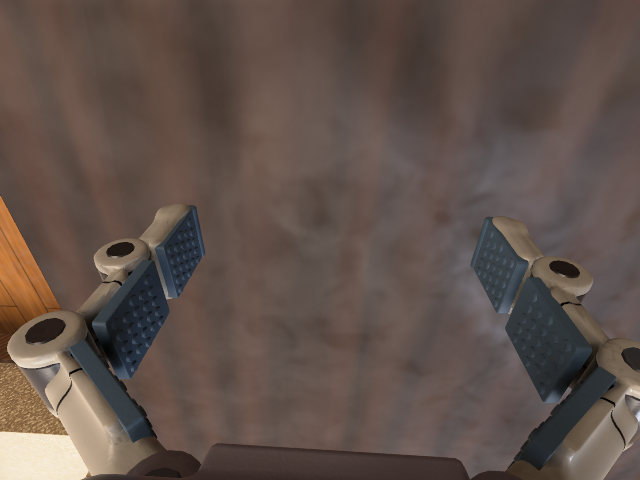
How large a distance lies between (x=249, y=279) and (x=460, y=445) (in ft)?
0.772

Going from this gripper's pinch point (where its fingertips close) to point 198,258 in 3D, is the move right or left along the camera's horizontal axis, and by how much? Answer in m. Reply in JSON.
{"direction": "left", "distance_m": 0.054}

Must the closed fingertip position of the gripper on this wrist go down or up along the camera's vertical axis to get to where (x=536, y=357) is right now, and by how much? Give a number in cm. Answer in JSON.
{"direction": "down", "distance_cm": 3.4}

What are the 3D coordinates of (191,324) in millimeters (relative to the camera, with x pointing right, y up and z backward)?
(-84, -55, -234)

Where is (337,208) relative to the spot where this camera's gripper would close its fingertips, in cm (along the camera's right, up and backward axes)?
(0.2, 1.4, -4.1)

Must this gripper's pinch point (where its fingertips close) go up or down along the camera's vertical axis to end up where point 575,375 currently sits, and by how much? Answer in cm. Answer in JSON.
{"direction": "down", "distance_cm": 3.5}

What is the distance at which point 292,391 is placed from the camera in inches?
10.63

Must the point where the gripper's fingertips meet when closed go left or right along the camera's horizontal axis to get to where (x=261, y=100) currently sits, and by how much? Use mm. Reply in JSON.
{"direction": "left", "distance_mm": 32}

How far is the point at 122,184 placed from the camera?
179 mm

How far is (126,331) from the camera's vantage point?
9.5 centimetres

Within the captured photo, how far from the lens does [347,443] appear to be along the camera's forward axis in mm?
308

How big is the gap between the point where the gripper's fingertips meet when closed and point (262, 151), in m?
0.057

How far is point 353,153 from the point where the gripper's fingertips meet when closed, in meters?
0.046

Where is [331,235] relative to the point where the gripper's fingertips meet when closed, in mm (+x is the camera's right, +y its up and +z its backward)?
(-1, 0, -50)

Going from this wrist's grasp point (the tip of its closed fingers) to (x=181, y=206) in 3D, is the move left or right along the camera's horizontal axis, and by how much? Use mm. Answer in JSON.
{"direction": "left", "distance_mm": 57}

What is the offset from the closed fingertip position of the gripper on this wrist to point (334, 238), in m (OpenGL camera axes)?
(0.001, -0.001, -0.051)

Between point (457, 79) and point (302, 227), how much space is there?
0.097 m

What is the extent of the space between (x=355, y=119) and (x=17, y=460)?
68.63 inches

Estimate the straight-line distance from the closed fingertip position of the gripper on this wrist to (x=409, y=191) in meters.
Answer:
0.054

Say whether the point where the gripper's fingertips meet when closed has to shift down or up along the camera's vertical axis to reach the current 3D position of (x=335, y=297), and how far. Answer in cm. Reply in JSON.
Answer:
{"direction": "down", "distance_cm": 3.7}
